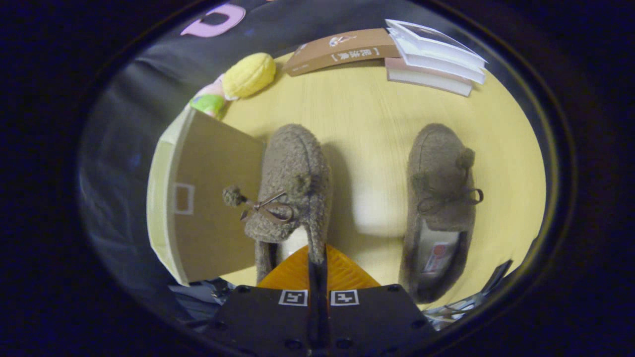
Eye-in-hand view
How far does the camera sit from the spot at pixel (295, 278)? (Unit: millimeters) Roughly is fine.
86 mm
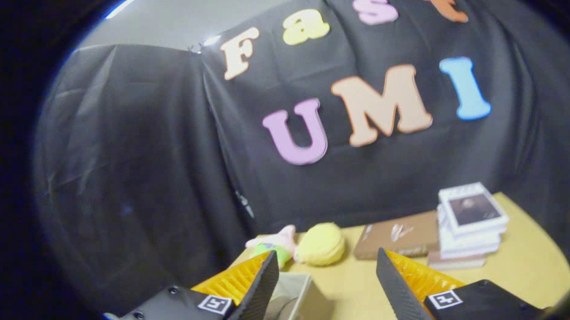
How far does the camera sit from the spot at pixel (206, 169)? (Unit: millimeters) Roughly is fine.
1017 mm
